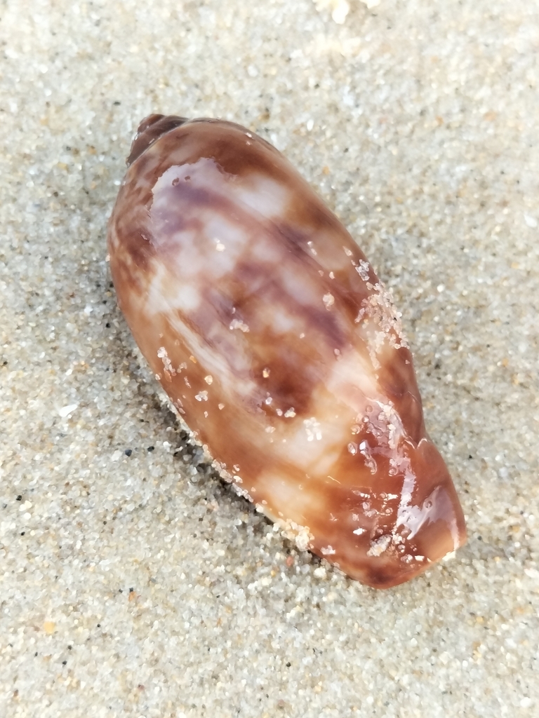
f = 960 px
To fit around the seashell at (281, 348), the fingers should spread 0.019 m.
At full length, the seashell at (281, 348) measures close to 0.042 m.
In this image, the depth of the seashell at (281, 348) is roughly 0.074 m.
